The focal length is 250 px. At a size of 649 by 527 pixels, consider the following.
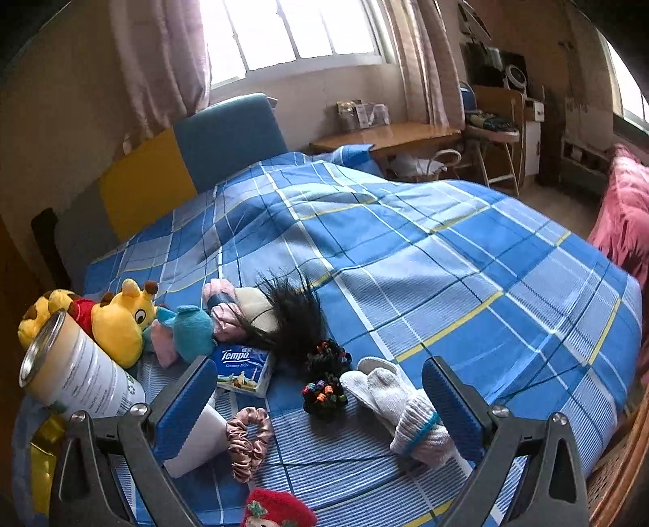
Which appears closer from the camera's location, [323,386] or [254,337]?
[323,386]

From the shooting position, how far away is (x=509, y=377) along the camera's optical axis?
0.569ft

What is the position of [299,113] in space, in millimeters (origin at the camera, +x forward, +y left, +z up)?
(1030, 98, 848)

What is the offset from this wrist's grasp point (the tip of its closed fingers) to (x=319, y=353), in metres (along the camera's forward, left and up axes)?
(0.107, 0.001, -0.031)

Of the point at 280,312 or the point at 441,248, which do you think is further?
the point at 441,248

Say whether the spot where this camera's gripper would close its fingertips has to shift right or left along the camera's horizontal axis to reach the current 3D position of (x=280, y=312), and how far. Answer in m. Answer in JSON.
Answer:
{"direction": "left", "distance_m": 0.043}

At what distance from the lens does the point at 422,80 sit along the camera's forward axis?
3.076ft

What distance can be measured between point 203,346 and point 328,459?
0.19m

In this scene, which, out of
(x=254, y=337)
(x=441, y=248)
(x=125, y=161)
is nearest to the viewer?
(x=254, y=337)

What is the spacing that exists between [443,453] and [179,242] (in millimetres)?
707

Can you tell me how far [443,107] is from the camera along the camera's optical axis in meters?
1.01

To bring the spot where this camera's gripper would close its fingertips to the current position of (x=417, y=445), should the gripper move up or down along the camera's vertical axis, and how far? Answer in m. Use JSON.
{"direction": "down", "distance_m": 0.079}

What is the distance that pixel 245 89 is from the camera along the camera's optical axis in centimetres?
89.0

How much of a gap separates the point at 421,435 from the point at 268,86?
135.8 cm

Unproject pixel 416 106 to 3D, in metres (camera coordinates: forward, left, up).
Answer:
(1.063, -0.545, 0.992)

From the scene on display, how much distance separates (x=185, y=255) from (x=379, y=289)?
1.556ft

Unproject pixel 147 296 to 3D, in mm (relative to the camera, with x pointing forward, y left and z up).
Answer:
(328, 273, -20)

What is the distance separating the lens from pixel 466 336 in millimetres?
227

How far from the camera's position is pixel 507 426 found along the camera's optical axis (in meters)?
0.05

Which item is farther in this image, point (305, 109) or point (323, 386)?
point (305, 109)

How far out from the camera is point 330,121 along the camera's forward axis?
1095mm

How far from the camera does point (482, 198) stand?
1.341 feet

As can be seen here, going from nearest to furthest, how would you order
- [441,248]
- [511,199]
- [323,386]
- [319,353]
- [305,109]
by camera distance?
[323,386] → [319,353] → [441,248] → [511,199] → [305,109]

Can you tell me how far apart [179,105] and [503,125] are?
169.6 centimetres

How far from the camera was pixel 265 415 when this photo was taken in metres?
0.21

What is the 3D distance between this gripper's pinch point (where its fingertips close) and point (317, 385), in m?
0.10

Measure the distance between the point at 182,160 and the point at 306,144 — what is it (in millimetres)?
644
